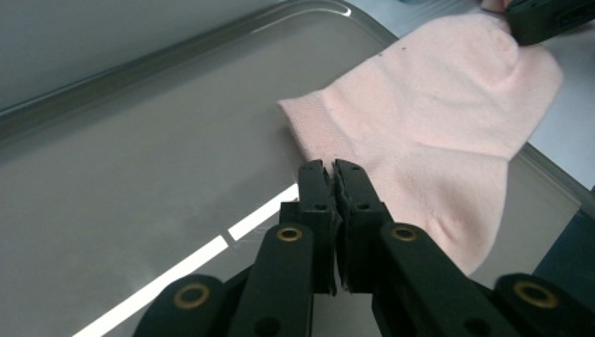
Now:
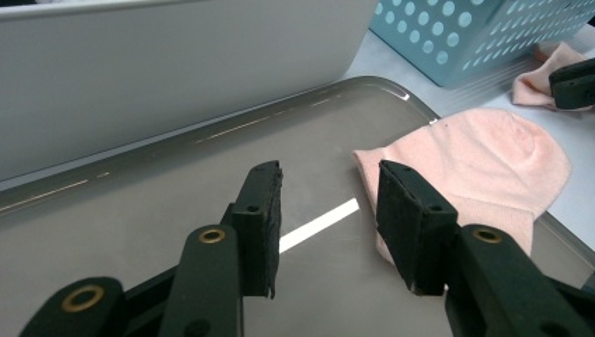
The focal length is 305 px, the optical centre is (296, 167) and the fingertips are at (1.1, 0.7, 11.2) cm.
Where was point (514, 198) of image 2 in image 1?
[487, 134]
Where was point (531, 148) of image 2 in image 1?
[514, 60]
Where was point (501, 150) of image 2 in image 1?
[475, 70]
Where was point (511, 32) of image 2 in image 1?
out of view
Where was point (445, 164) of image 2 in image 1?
[401, 102]
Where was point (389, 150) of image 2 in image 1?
[329, 93]
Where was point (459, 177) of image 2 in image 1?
[421, 115]
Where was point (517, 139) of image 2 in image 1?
[497, 51]
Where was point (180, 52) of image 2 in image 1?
out of view
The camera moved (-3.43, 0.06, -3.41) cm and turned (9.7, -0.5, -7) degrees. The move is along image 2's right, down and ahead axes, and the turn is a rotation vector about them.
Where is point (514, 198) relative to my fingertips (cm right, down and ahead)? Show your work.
Same point in image 1: (487, 134)
Lens distortion: small
With the camera's turn undone = (487, 134) rotated by (-9.7, 0.5, 7) degrees = (491, 210)
Disparity in x = 491 - 514 = -23 px
Pixels from centre = 491 - 296 = 195 px
Depth = (focal length * move right - pixels from centre * move ahead) / disparity = (305 * (-3.43) - 195 * (-3.41)) / (-23) = (-1046.15 - (-664.95)) / (-23) = -381.2 / (-23) = 16.6 cm
Right of the camera ~ 12.0 cm
Down from the camera ~ 1.7 cm
Offset = (right, down, depth) - fingertips = (12.0, 1.7, 16.6) - (1.1, 0.7, 11.2) = (10.9, 1.0, 5.4) cm
Would the fingertips close on that exact spot? no
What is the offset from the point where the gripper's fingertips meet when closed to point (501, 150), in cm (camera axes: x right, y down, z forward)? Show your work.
Same point in image 1: (475, 70)
Lens distortion: small
With the camera's turn undone = (475, 70) rotated by (-9.7, 0.5, 7) degrees = (480, 146)
Disparity in x = 480 - 501 = -21 px
Pixels from centre = 480 - 296 = 184 px
Depth = (focal length * move right - pixels from centre * move ahead) / disparity = (305 * (-3.43) - 184 * (-3.41)) / (-21) = (-1046.15 - (-627.44)) / (-21) = -418.71 / (-21) = 19.9 cm
Right of the camera ~ 13.6 cm
Down from the camera ~ -1.1 cm
Offset = (right, down, depth) - fingertips = (13.6, -1.1, 19.9) - (1.1, 0.7, 11.2) = (12.5, -1.8, 8.7) cm
Would the fingertips close on that exact spot? no
